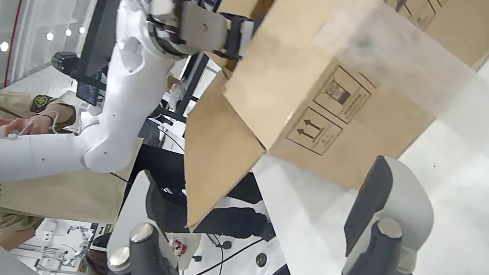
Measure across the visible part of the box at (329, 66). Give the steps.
Physical span ~ 21.4 cm
Endpoints: (260, 27), (429, 124)
Span in pixels = sqrt((429 - 260)**2 + (124 - 27)**2) = 195 px
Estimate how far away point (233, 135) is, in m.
0.244
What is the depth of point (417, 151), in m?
0.241
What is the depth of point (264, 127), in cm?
19.8
